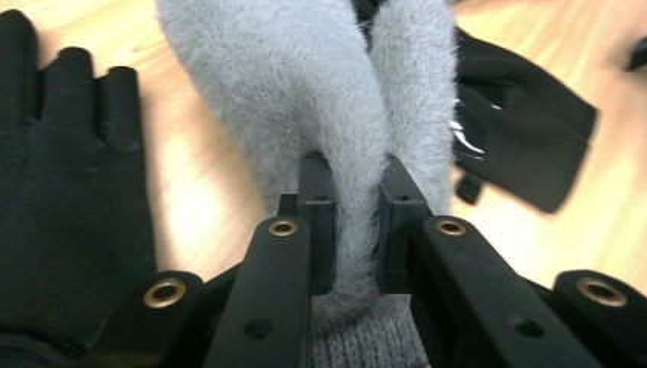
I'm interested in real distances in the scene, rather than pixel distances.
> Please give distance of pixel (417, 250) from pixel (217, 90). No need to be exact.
4 inches
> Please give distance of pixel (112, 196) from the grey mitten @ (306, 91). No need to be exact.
3 inches
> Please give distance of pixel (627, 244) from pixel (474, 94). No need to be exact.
5 inches
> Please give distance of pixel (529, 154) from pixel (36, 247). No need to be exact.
9 inches
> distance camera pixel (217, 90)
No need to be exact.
5 inches
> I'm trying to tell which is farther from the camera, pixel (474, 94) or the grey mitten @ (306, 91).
pixel (474, 94)
